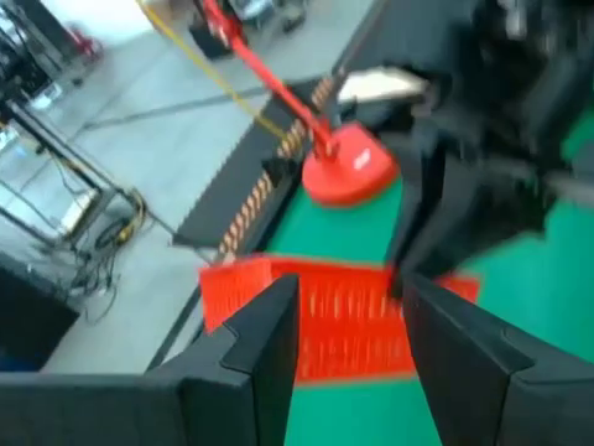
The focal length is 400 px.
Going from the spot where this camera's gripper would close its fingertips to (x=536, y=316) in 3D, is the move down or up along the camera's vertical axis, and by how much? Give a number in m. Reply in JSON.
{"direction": "down", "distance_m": 0.057}

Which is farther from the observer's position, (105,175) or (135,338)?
(105,175)

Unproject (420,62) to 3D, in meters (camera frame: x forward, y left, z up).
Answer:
(0.155, -0.048, 0.063)

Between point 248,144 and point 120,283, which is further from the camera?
point 248,144

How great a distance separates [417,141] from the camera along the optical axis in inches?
8.27

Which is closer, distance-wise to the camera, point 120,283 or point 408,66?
point 408,66

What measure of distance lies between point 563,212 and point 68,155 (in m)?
3.415

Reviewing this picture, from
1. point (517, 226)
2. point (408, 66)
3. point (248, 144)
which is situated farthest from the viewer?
point (248, 144)

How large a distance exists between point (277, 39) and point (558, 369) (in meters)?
4.024

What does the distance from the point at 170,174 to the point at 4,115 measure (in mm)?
967

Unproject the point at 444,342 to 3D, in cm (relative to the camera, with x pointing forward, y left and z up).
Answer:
(7.8, -3.0, -2.4)

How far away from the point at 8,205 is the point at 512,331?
11.528 feet

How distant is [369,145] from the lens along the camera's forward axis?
532 millimetres

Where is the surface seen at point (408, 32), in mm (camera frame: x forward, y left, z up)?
(162, -46, 78)

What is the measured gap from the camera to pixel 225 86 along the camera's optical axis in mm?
3350

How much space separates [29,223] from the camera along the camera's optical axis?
2798 mm

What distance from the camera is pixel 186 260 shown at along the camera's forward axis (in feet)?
6.913

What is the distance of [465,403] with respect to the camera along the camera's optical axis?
7.0 cm

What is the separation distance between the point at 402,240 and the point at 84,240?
9.587 ft

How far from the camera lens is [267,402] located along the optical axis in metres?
0.070

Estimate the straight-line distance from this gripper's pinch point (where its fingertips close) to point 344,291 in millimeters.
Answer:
86

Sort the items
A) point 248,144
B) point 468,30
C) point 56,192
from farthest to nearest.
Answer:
1. point 56,192
2. point 248,144
3. point 468,30

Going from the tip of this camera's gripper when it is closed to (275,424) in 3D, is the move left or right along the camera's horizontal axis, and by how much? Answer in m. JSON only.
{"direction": "left", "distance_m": 0.019}

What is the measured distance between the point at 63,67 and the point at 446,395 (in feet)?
18.778

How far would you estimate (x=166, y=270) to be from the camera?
2.139 metres

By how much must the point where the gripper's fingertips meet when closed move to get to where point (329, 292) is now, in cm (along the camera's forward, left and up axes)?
(8.1, -0.1, -1.3)

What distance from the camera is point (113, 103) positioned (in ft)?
14.900
